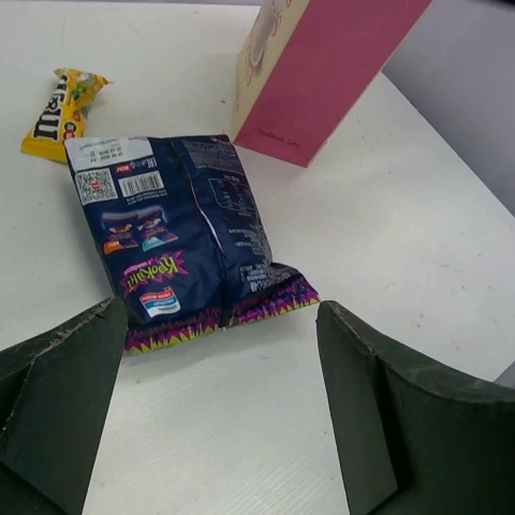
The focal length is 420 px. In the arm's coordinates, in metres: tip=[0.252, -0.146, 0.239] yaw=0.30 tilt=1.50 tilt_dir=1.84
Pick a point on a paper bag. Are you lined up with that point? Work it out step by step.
Paper bag: pixel (323, 64)
Spot straight below the gripper: (124, 439)
Offset right in the picture ≈ 0.133 m
Offset up in the picture ≈ 0.355 m
Picture right, in the arm's axes = (cos(yaw), sin(yaw)) = (cos(0.30), sin(0.30)) = (0.955, 0.296)
Picture up, in the arm's axes = (-sin(yaw), cos(yaw)) = (-0.296, 0.955)
Move = offset right × picture right + offset up × picture up = 0.133 × (0.955, 0.296) + 0.355 × (-0.296, 0.955) = (0.022, 0.378) m
Goal = tip + move = (0.252, -0.146) + (0.022, 0.378) = (0.274, 0.232) m
Length of the move = √(0.022² + 0.378²) = 0.379 m
Lined up (within 0.02 m)? 0.379 ≥ 0.02, so no
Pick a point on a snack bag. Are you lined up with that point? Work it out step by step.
Snack bag: pixel (184, 237)
Spot straight below the gripper: (124, 439)
Offset right in the picture ≈ 0.018 m
Offset up in the picture ≈ 0.148 m
Picture right, in the arm's axes = (cos(yaw), sin(yaw)) = (cos(0.30), sin(0.30)) = (0.955, 0.296)
Picture up, in the arm's axes = (-sin(yaw), cos(yaw)) = (-0.296, 0.955)
Move = offset right × picture right + offset up × picture up = 0.018 × (0.955, 0.296) + 0.148 × (-0.296, 0.955) = (-0.027, 0.147) m
Goal = tip + move = (0.252, -0.146) + (-0.027, 0.147) = (0.225, 0.001) m
Length of the move = √((-0.027)² + 0.147²) = 0.149 m
Lined up (within 0.02 m)? 0.149 ≥ 0.02, so no
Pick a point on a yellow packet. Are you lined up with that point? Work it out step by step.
Yellow packet: pixel (63, 102)
Spot straight below the gripper: (124, 439)
Offset right in the picture ≈ -0.114 m
Offset up in the picture ≈ 0.304 m
Picture right, in the arm's axes = (cos(yaw), sin(yaw)) = (cos(0.30), sin(0.30)) = (0.955, 0.296)
Picture up, in the arm's axes = (-sin(yaw), cos(yaw)) = (-0.296, 0.955)
Move = offset right × picture right + offset up × picture up = -0.114 × (0.955, 0.296) + 0.304 × (-0.296, 0.955) = (-0.199, 0.257) m
Goal = tip + move = (0.252, -0.146) + (-0.199, 0.257) = (0.053, 0.111) m
Length of the move = √((-0.199)² + 0.257²) = 0.325 m
Lined up (within 0.02 m)? 0.325 ≥ 0.02, so no
